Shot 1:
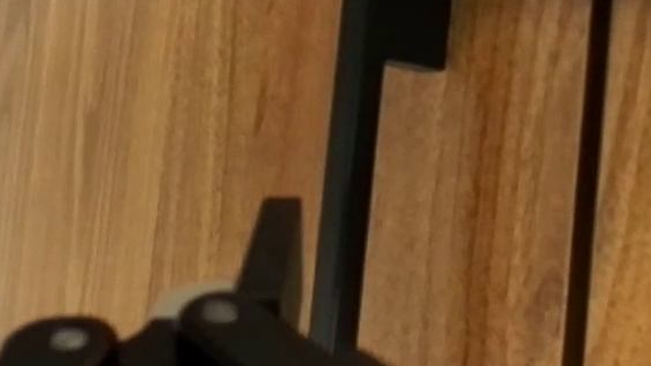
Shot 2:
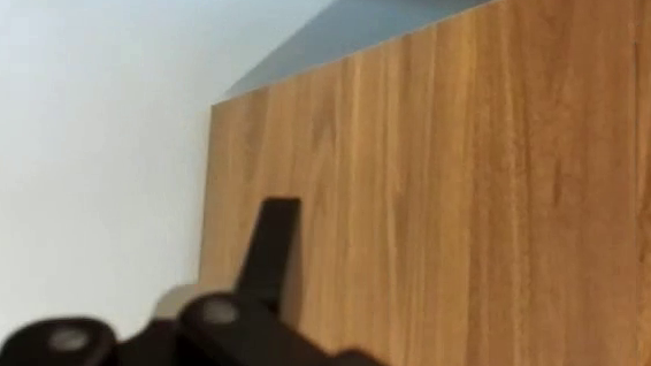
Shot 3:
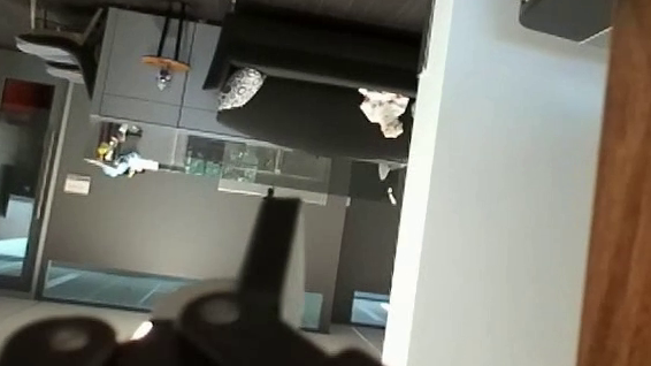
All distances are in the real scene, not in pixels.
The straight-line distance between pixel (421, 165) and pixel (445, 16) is 18.8 cm.
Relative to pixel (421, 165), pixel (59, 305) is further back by 626.7 cm.
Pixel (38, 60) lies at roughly 782.1 cm from the camera.
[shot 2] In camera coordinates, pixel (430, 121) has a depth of 45.7 cm.
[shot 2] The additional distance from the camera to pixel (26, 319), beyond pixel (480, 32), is 29.6 cm.
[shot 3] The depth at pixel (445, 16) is 103.6 cm.
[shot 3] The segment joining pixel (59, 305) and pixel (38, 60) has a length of 225.0 cm.
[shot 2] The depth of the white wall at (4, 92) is 71.7 cm.
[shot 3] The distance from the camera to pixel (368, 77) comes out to 548.4 cm.
